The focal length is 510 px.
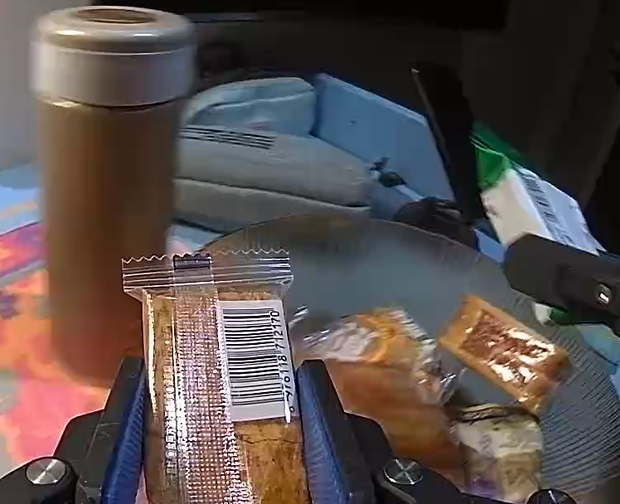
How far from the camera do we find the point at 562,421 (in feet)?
0.896

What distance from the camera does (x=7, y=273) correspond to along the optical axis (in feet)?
1.025

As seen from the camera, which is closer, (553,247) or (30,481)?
(30,481)

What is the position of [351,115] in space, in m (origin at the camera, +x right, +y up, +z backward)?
(0.054, 0.167, -0.616)

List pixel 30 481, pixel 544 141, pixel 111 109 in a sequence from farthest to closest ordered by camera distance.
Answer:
pixel 544 141 > pixel 111 109 > pixel 30 481

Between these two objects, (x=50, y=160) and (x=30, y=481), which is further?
(x=50, y=160)

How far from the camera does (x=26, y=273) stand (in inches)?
12.53

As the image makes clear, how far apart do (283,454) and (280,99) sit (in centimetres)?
51.1

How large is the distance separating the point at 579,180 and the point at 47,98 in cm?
175.1

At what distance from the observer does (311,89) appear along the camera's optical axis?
1.979 feet

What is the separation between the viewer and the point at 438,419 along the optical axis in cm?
21.8

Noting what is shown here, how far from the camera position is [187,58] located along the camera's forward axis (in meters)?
0.201

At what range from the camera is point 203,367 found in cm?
11.1

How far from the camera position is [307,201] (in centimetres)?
39.6

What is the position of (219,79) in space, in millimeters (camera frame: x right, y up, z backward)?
(-94, 185, -522)

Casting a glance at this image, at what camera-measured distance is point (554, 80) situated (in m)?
1.490

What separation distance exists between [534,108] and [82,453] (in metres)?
1.690

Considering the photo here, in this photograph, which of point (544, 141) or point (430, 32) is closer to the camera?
point (430, 32)

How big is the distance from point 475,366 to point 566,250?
14.0 centimetres

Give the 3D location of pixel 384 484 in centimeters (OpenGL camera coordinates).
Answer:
(1.4, -3.8, -7.8)

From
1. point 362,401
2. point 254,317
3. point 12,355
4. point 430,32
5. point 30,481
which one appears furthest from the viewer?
point 430,32

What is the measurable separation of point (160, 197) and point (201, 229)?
20.0cm

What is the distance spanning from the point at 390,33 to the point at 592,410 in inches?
29.07
